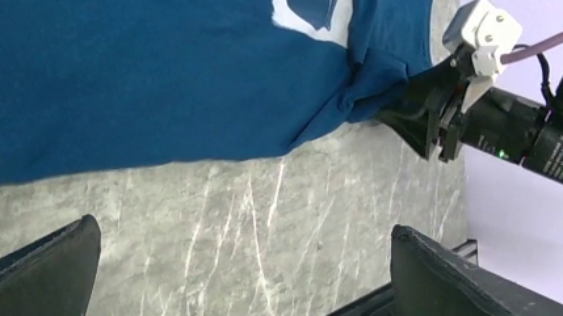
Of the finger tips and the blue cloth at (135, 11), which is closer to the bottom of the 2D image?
the finger tips
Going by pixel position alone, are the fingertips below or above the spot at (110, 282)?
above
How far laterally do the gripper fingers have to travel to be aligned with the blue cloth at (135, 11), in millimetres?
left 79 millimetres
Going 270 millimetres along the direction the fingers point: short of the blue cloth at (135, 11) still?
no
